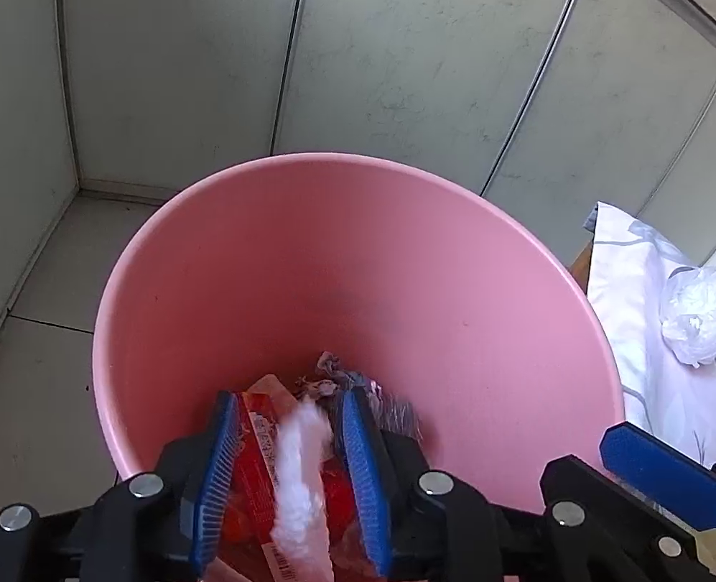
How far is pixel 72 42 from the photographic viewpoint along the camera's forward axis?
513 mm

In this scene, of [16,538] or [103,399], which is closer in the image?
[16,538]

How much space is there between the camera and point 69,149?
64.6 centimetres

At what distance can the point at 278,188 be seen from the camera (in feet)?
0.714

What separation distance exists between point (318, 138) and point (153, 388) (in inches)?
24.28

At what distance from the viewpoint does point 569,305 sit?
0.684 feet

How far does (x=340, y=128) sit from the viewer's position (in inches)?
27.33

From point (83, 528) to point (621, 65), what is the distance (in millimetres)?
846

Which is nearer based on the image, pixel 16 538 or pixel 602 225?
pixel 16 538

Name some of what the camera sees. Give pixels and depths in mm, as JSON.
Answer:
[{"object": "crumpled grey scrap", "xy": [332, 366], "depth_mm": 339}]

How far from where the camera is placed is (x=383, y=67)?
614 mm

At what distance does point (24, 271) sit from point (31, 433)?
0.273 metres

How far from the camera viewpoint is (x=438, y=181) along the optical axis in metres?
0.236

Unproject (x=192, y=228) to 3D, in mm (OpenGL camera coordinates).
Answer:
(-73, 28, -185)

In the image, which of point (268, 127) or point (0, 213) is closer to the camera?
point (0, 213)

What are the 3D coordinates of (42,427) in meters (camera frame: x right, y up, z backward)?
(-0.436, -0.196, -0.483)

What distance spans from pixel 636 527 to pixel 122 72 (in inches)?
30.51

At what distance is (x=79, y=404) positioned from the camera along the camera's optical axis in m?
0.526
